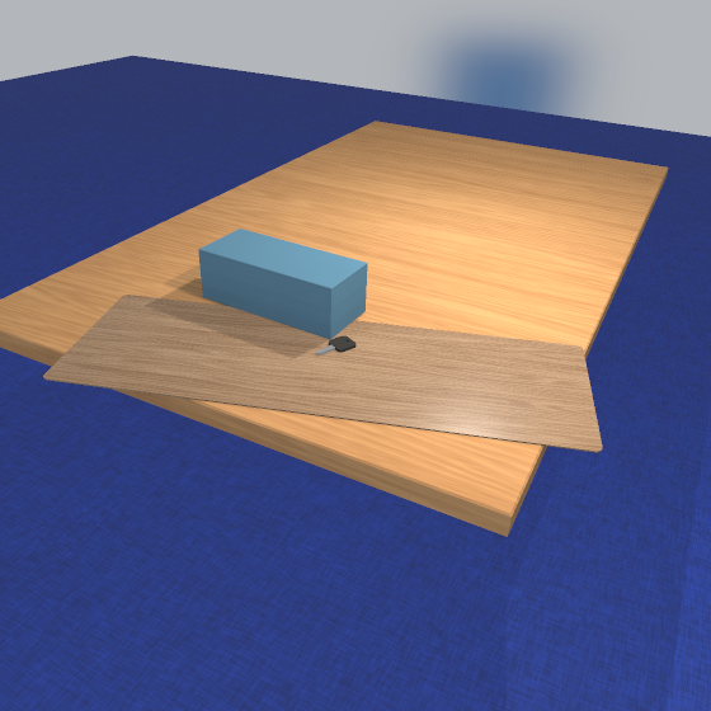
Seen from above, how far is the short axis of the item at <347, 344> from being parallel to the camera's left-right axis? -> 52°
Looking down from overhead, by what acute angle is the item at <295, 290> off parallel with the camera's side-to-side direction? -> 30°
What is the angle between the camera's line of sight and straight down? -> 58°
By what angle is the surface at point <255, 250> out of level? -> 0°
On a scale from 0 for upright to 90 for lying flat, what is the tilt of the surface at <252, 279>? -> 0°
